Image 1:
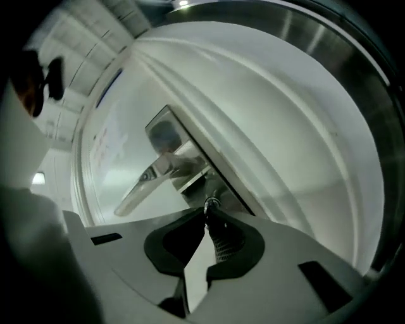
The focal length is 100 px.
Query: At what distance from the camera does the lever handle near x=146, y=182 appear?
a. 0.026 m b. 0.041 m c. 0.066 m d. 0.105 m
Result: d
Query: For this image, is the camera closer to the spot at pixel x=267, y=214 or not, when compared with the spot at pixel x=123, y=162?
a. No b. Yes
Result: b
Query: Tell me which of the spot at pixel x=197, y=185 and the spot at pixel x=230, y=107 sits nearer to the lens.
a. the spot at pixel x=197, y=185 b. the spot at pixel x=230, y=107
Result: b
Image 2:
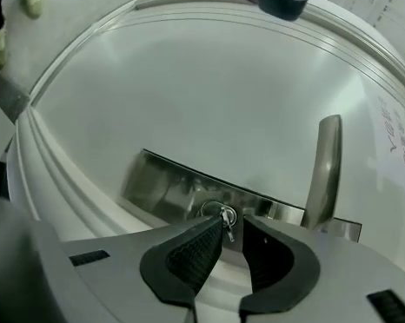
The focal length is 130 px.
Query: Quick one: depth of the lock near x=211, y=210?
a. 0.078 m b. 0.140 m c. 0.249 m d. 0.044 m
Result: b
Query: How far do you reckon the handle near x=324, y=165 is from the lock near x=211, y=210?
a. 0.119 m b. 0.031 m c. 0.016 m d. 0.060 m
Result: a
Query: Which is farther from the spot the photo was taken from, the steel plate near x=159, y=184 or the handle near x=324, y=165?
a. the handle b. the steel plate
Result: b
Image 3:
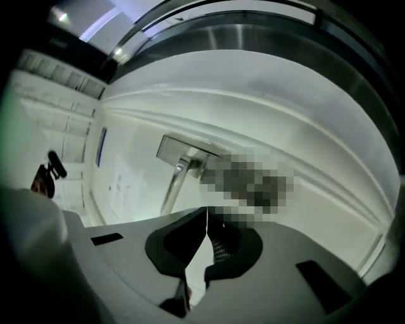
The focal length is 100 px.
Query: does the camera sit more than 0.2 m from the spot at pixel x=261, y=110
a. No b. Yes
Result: a
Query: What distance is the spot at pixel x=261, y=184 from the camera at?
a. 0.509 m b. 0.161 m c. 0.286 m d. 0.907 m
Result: b
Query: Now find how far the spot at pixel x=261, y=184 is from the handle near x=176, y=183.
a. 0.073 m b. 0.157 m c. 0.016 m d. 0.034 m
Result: b
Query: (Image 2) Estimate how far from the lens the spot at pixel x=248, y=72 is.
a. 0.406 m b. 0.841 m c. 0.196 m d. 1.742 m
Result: c
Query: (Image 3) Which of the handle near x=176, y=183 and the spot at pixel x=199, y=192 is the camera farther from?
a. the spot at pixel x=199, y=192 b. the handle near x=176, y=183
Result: a
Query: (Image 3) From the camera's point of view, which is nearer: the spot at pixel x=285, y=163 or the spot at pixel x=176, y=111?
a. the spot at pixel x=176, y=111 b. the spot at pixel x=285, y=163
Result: b
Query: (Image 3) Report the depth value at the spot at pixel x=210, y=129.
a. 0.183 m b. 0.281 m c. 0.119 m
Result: a
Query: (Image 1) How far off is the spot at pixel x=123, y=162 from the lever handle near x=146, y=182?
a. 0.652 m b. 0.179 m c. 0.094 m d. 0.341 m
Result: b
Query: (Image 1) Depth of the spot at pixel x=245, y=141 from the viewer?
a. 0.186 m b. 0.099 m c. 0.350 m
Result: b
